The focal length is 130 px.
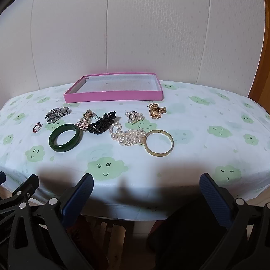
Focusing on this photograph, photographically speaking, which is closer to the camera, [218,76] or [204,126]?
[204,126]

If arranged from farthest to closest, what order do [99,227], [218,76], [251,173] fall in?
[218,76]
[99,227]
[251,173]

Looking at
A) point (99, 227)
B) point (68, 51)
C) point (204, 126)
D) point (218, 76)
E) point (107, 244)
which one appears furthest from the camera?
point (218, 76)

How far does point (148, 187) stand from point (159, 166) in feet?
0.13

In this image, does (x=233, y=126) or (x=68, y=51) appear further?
(x=68, y=51)

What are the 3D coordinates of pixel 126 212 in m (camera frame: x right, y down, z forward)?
(-0.019, 0.141, 0.200)

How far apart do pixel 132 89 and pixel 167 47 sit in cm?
22.8

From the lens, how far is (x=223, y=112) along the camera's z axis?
12.60 inches

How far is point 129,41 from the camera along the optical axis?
0.39 meters

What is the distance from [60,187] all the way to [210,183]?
0.668 ft

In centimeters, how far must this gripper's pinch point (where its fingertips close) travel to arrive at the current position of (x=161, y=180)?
5.8

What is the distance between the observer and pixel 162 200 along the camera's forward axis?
0.17 meters

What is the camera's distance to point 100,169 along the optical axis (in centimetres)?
18.7

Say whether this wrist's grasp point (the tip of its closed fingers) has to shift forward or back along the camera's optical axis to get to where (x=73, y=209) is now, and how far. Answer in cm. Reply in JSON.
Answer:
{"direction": "back", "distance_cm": 5.9}

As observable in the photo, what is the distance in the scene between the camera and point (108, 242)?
1.047ft

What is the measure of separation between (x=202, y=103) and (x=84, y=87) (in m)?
0.42

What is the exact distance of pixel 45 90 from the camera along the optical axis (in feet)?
1.55

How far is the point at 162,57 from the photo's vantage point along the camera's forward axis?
430 millimetres

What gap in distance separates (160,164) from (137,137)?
67 mm

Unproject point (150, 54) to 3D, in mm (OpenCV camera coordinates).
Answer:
(55, -313, 426)

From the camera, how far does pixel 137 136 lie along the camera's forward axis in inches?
9.26

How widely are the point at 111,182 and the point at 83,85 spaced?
420 mm

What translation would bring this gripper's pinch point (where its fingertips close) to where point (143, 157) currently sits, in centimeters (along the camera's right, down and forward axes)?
(0.2, -0.4, 7.7)

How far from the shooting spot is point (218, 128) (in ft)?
0.86

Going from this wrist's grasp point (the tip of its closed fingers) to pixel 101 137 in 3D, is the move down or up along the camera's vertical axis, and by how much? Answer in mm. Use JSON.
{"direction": "up", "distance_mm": 37}

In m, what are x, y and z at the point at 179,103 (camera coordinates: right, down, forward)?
(0.127, -0.093, 0.343)

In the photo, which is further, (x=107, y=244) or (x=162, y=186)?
(x=107, y=244)
